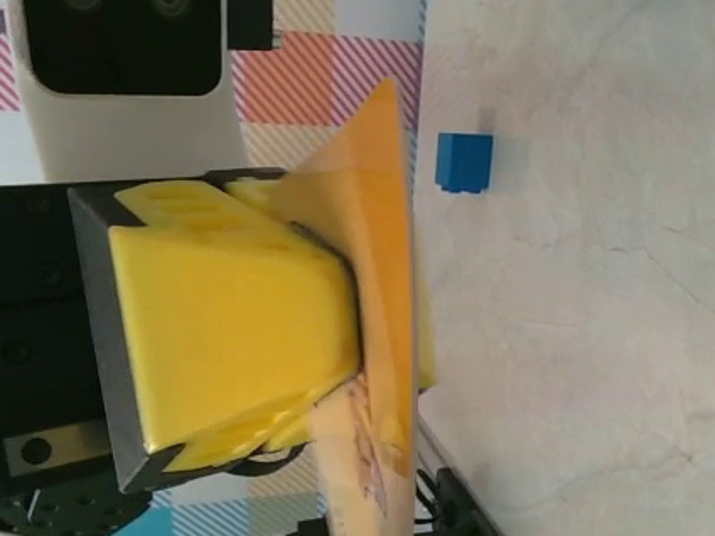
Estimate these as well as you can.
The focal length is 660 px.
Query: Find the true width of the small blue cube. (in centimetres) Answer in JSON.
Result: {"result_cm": 4.0}
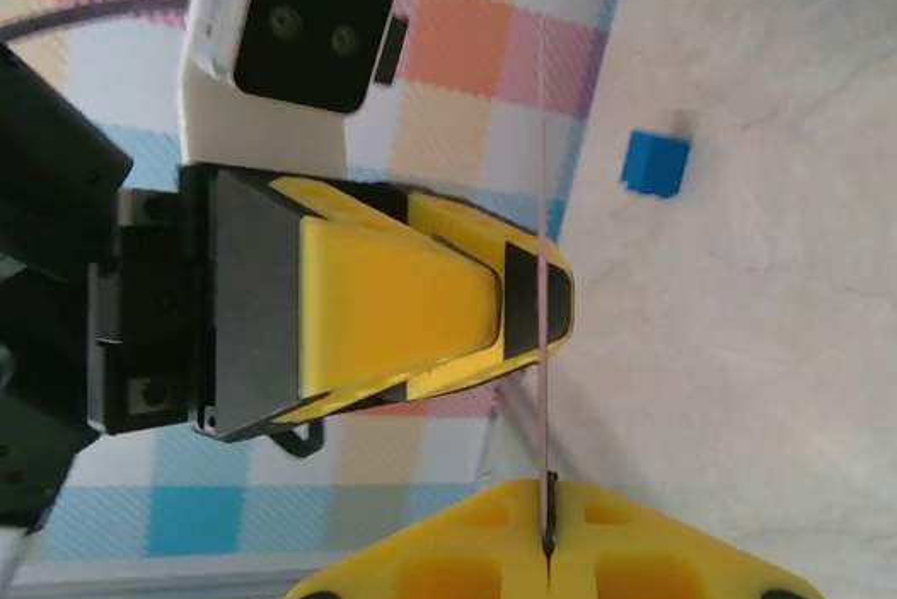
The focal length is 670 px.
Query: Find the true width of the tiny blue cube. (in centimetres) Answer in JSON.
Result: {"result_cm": 4.3}
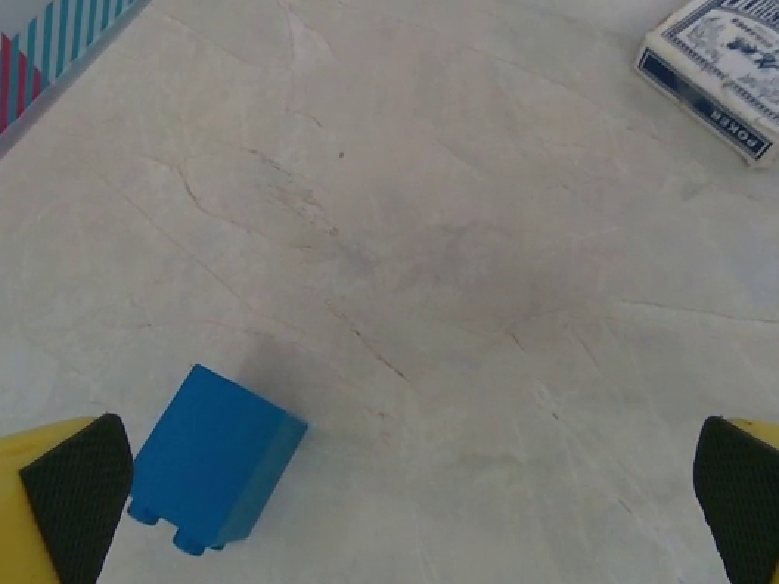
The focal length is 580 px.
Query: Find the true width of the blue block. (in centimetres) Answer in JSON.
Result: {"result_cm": 4.1}
